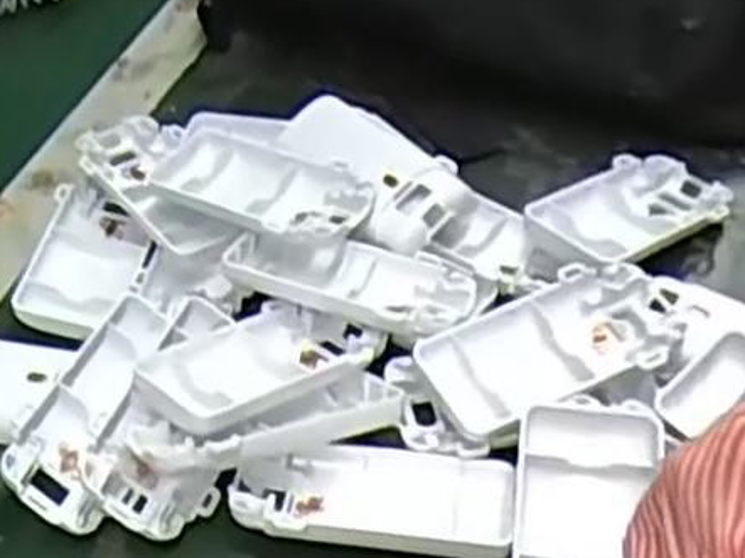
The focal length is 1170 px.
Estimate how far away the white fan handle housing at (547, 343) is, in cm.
42.6
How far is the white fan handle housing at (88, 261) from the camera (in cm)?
50.6
